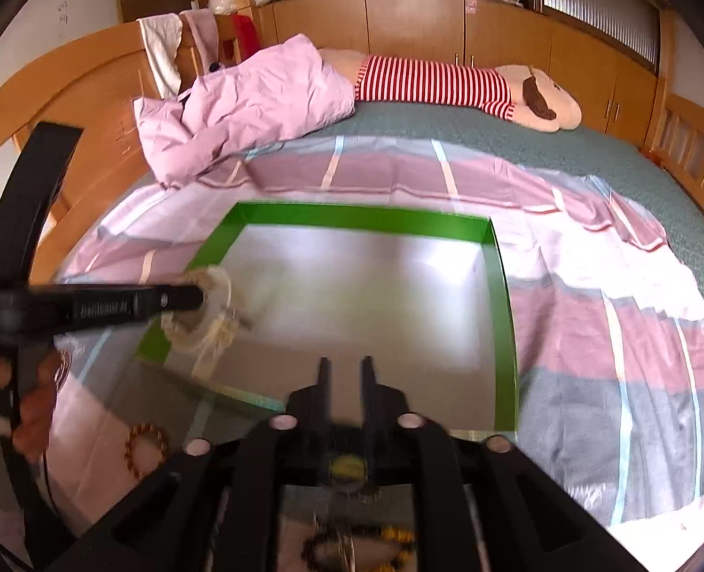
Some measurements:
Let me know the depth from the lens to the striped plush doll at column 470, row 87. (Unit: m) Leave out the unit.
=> 0.736
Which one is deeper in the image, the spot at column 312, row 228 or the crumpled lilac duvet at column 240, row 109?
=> crumpled lilac duvet at column 240, row 109
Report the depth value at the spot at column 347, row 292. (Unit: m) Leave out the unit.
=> 0.297
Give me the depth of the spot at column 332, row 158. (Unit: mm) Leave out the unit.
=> 516
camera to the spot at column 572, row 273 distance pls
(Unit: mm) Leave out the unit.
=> 289
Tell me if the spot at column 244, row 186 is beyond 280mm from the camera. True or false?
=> True
